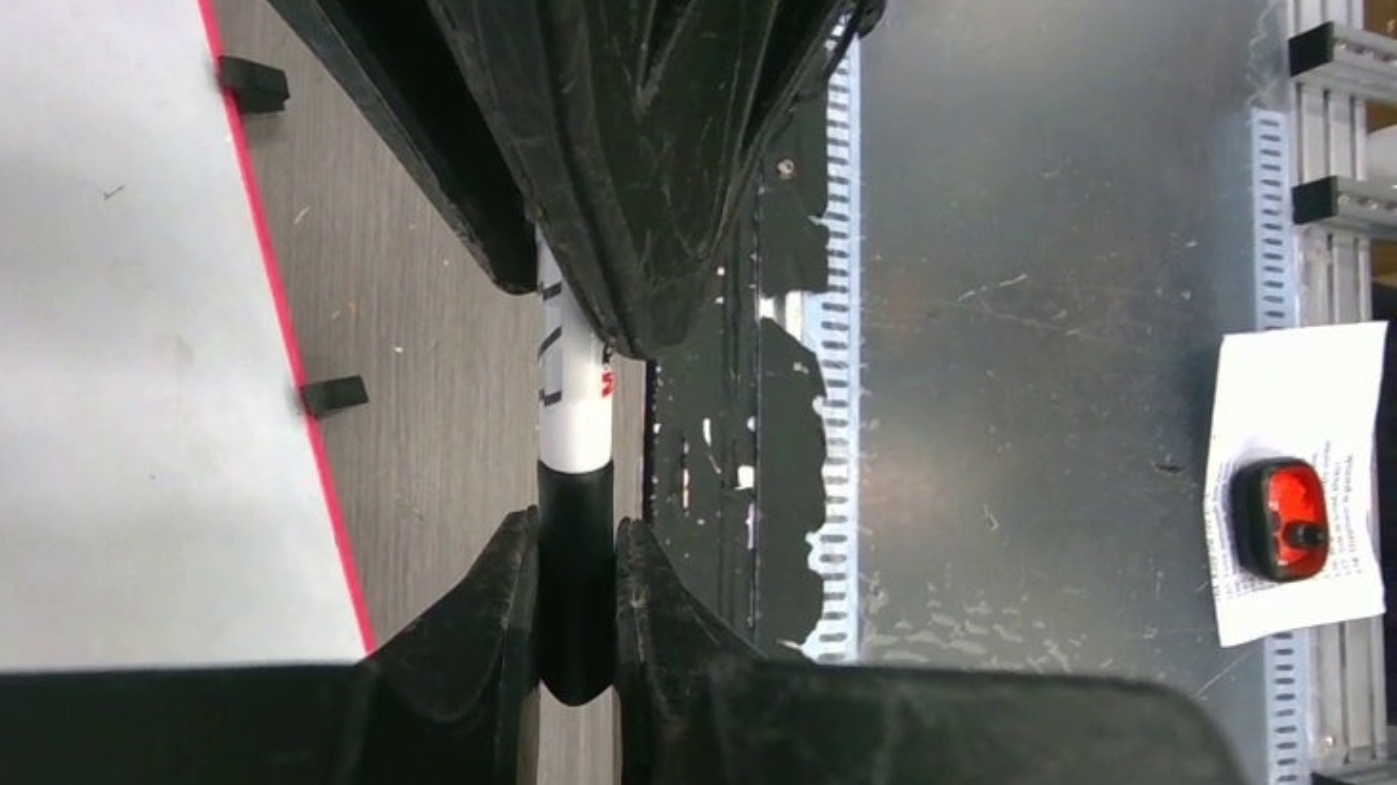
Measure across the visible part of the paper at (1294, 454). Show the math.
Real span ~ 21.2 cm
Edges: (1293, 629), (1295, 331)
Span in pixels = sqrt((1295 - 1293)**2 + (629 - 331)**2) = 298 px
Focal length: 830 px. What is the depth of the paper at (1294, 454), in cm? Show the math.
Distance = focal length * real span / span in pixels = 830 * 21.2 / 298 = 59.0 cm
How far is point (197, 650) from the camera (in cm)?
28.8
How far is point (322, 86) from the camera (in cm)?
39.4
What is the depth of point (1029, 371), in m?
0.52
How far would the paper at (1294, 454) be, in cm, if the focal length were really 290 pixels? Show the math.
Distance = focal length * real span / span in pixels = 290 * 21.2 / 298 = 20.6 cm
